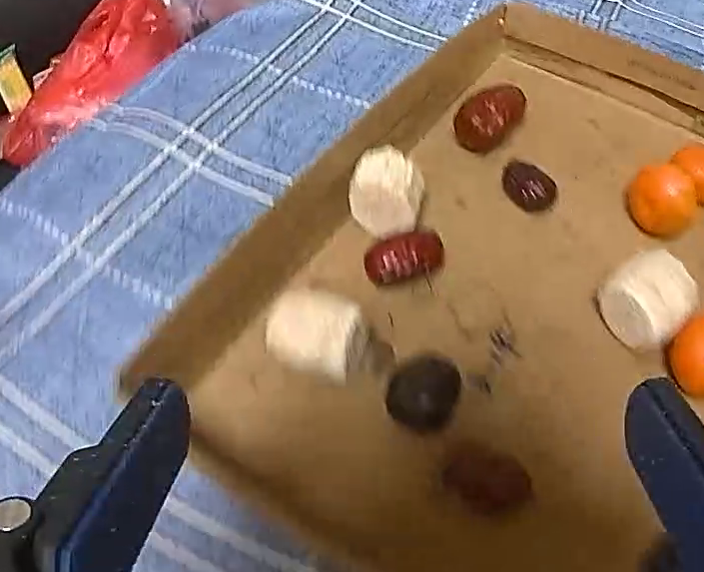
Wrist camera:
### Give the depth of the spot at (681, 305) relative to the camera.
Close to 20.9 centimeters.

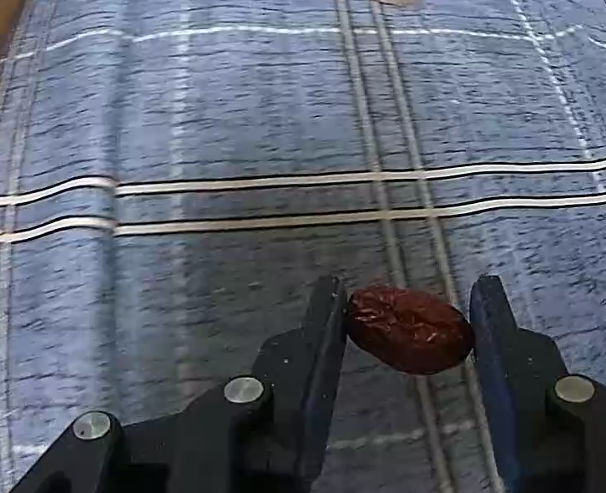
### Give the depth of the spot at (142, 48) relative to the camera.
Close to 19.4 centimeters.

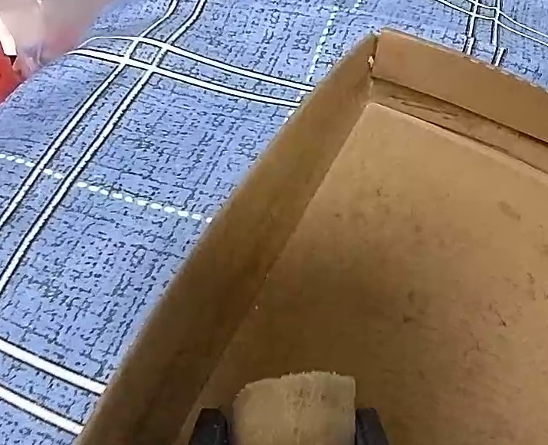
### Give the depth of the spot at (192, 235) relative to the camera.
Close to 16.7 centimeters.

